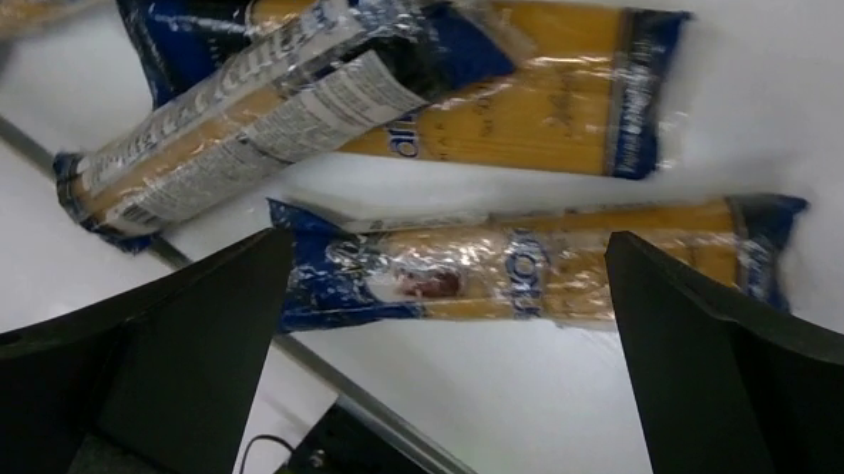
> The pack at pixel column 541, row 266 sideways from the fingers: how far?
right: 1.7 in
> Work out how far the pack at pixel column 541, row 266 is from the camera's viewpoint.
approximately 11.0 in
